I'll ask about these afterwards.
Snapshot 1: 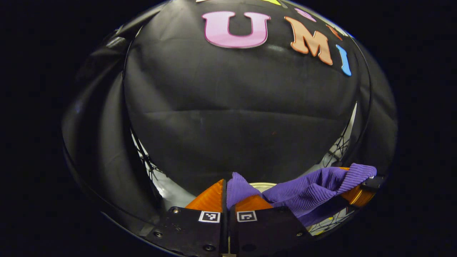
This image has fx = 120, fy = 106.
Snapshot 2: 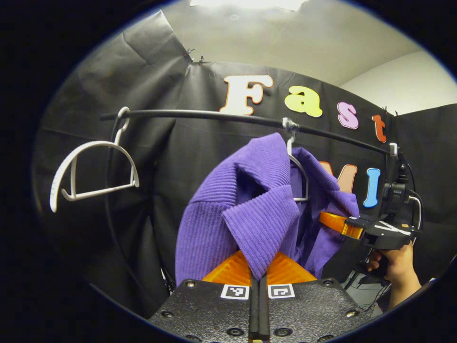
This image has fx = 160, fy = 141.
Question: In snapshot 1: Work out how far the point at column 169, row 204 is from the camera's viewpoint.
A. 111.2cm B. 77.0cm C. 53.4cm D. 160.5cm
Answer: C

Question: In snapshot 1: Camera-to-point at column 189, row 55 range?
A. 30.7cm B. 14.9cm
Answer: A

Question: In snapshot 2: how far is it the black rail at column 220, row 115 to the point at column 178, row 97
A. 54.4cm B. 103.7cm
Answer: A

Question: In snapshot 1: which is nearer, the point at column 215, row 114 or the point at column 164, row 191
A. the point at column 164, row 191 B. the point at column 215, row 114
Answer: B

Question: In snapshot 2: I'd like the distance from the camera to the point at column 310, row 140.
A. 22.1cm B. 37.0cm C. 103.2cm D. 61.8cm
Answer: D

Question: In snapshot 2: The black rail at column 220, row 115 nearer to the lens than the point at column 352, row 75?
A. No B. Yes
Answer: B

